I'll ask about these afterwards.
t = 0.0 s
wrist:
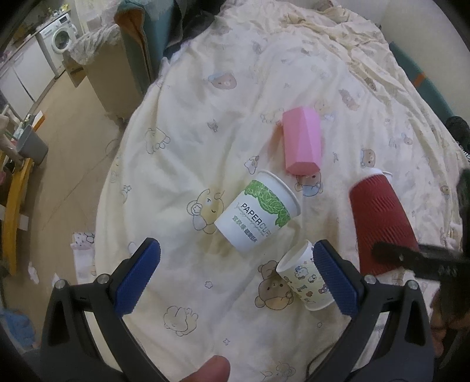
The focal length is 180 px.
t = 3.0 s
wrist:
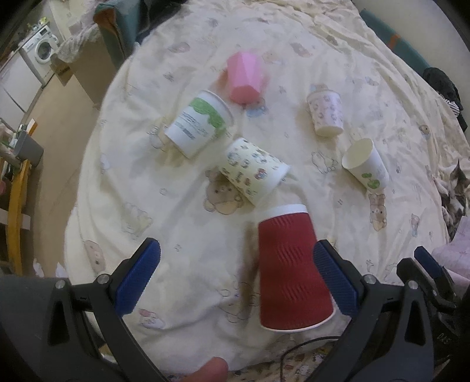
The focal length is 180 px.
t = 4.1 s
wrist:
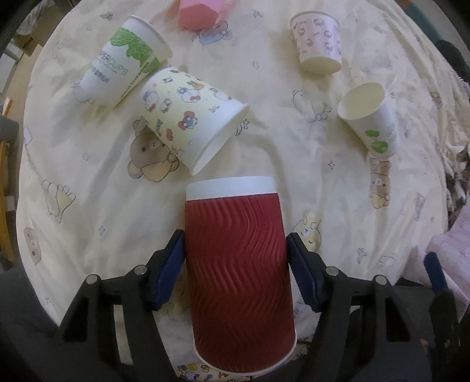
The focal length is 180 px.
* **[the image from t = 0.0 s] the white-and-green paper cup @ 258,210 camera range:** 18.5 cm.
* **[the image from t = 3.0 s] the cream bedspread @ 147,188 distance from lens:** 23.3 cm.
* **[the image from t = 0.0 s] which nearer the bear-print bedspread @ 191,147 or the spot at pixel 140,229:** The spot at pixel 140,229.
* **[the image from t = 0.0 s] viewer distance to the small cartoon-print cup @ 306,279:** 16.9 cm.
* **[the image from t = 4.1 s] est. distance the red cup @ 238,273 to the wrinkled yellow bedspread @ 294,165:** 12.8 cm.
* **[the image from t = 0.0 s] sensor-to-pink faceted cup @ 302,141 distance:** 24.2 cm.
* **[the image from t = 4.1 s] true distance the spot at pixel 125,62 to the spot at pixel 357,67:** 31.4 cm.
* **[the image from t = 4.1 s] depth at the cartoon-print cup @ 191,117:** 10.6 cm.
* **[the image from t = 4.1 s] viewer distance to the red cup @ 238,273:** 8.5 cm.
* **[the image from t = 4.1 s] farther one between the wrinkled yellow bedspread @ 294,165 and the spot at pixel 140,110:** The wrinkled yellow bedspread @ 294,165.
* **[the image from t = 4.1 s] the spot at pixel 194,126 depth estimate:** 10.6 cm.
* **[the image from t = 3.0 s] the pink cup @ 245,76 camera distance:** 26.5 cm.
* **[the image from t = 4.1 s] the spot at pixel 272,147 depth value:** 17.3 cm.
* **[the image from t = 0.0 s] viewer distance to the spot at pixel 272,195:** 18.7 cm.
